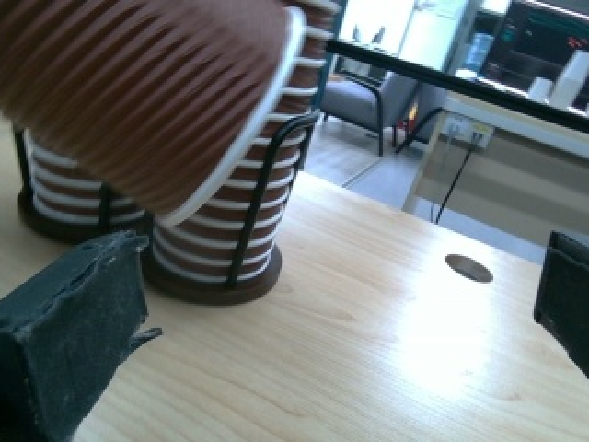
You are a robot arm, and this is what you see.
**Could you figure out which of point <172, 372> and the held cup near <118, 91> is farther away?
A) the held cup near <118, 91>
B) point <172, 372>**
B

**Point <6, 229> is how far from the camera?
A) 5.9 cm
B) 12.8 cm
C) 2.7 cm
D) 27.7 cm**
D

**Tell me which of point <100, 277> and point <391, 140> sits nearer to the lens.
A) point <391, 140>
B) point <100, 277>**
B

